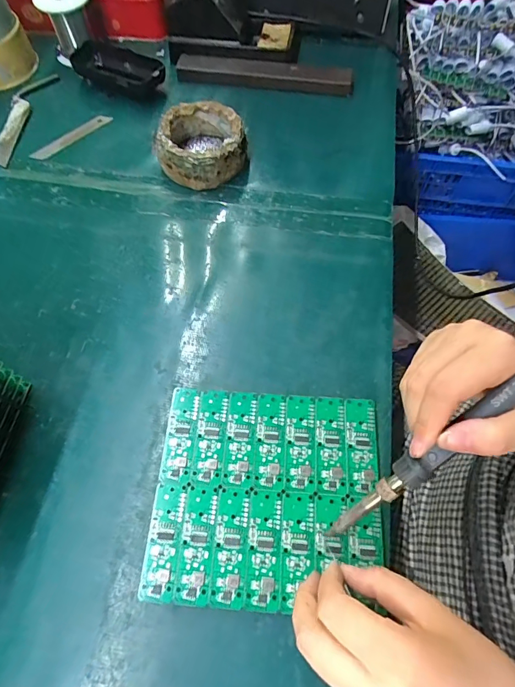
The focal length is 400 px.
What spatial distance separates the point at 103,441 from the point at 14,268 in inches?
7.55

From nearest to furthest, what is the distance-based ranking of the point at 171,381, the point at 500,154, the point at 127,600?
the point at 127,600
the point at 171,381
the point at 500,154

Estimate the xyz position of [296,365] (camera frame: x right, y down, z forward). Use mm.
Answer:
(31, 18, 321)

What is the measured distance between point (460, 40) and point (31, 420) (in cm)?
109.9

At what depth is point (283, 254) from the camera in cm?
37.1

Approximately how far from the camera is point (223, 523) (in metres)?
0.261

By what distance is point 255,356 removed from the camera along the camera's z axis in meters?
0.326

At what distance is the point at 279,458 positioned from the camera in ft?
0.916

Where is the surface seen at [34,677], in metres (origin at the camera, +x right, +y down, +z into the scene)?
(-0.133, 0.199, 0.236)

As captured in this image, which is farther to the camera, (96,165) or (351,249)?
(96,165)

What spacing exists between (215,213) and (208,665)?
0.356m

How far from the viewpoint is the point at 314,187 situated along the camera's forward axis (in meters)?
0.404

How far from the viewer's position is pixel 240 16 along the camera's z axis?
46.0 centimetres

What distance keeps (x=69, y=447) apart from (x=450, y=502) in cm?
30.7

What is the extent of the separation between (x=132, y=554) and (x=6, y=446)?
12.5cm

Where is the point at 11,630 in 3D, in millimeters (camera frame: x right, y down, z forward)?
(-153, 178, 246)

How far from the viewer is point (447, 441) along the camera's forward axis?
212 millimetres

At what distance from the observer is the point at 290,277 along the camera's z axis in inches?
14.09

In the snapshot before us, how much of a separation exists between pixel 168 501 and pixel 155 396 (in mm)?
81

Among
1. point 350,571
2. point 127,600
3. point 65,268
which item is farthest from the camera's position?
point 65,268

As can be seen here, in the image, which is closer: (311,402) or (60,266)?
(311,402)

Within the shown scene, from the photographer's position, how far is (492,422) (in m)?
0.207

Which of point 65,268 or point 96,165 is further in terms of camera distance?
point 96,165
